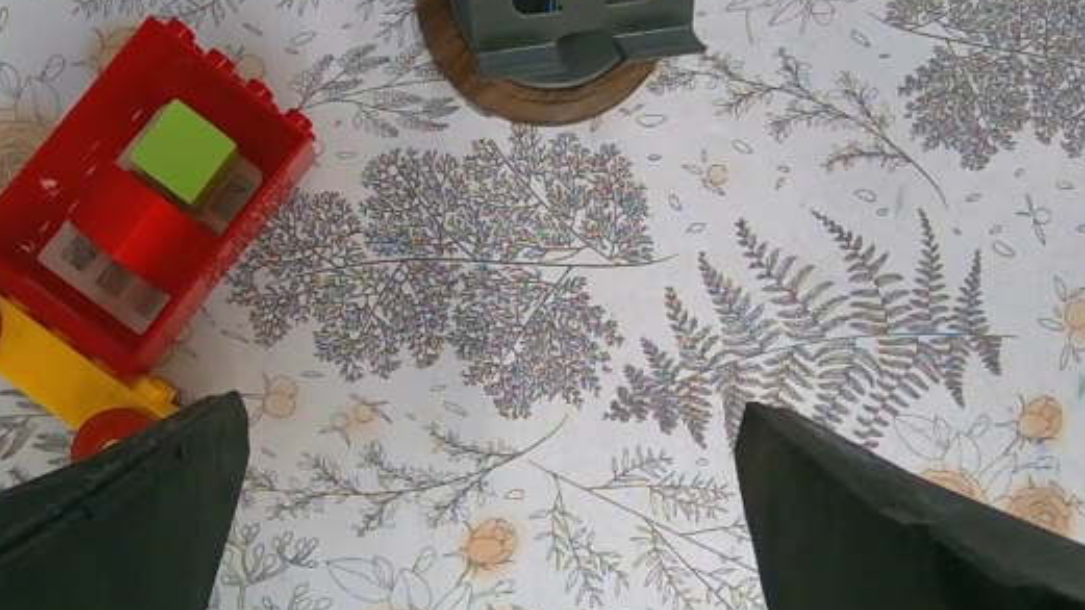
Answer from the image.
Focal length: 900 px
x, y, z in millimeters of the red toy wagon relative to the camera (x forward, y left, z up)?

(301, 145, 8)

